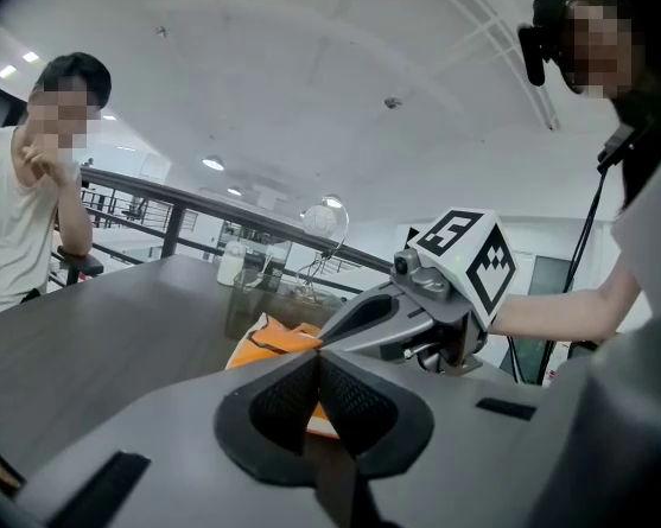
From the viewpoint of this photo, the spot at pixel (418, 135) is 2.72 m away.
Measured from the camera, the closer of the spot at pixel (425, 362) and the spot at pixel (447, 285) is the spot at pixel (447, 285).
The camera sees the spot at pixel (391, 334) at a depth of 0.13 m.
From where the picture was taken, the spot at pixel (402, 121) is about 2.53 m away.
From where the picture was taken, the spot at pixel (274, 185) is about 4.79 m away.
